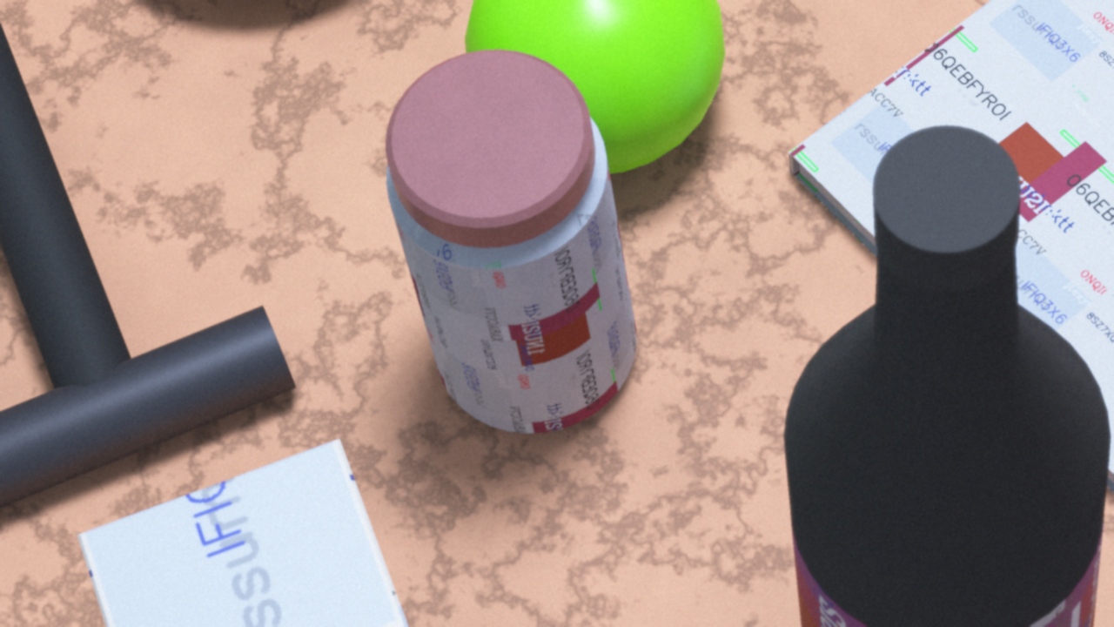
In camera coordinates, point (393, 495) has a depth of 1000 millimetres.
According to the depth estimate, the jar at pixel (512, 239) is 902 millimetres from the camera.
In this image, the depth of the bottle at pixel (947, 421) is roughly 737 millimetres.
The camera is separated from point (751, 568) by 977 millimetres.
